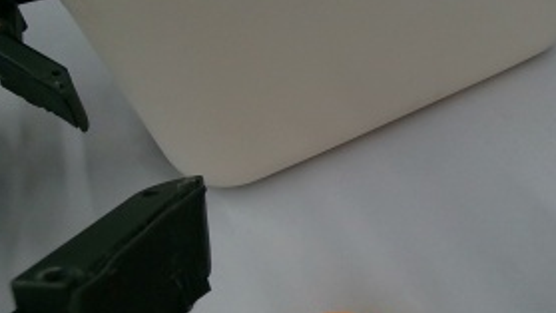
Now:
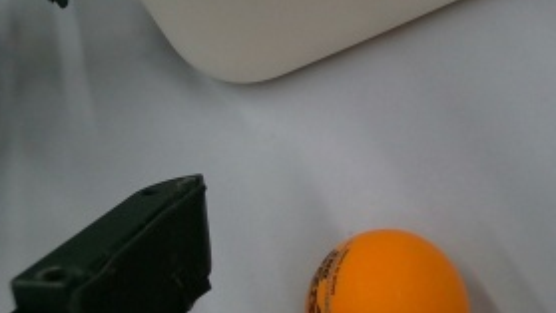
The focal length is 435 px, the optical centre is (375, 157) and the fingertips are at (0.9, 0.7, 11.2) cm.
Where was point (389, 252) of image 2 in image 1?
out of view
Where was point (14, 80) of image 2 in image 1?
[24, 182]
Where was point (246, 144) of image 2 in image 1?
[226, 240]
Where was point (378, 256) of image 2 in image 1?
out of view
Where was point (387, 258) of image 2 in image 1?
out of view
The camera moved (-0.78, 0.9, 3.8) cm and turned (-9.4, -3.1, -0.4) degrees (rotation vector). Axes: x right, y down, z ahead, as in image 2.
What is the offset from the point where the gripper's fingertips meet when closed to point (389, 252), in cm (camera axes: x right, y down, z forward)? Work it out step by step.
In image 1: out of view, so can't triangulate
Depth by eye ≈ 10.0 cm
Right of the camera = (x − centre x) × depth ÷ focal length = (389 − 375) × 10.0 ÷ 435 = 0.3 cm
Down from the camera = (y − centre y) × depth ÷ focal length = (252 − 157) × 10.0 ÷ 435 = 2.2 cm
From the fingertips = (right, down, depth) − fingertips = (0.3, 2.2, 10.0) − (0.9, 0.7, 11.2) = (-0.6, 1.5, -1.2) cm
Between the fingers? maybe
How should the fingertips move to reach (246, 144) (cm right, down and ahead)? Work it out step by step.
In image 1: (226, 240)
Lens distortion: small
Without the rotation = (226, 240) rotated by (9.4, 3.1, 0.4) degrees = (254, 166)
Disparity in y = 166 − 144 = 22 px
Pixels from centre = 166 − 157 = 9 px
Depth = (focal length × move down − pixels from centre × move ahead) ÷ disparity = (435 × 0.9 − 9 × 3.8) ÷ 22 = (391.5 − 34.2) ÷ 22 = 357.3 ÷ 22 = 16.2 cm
Right of the camera = (x − centre x) × depth ÷ focal length = (246 − 375) × 16.2 ÷ 435 = -4.8 cm
Down from the camera = (y − centre y) × depth ÷ focal length = (144 − 157) × 16.2 ÷ 435 = -0.5 cm
From the fingertips = (right, down, depth) − fingertips = (-4.8, -0.5, 16.2) − (0.9, 0.7, 11.2) = (-5.7, -1.2, 5.0) cm
Between the fingers? no
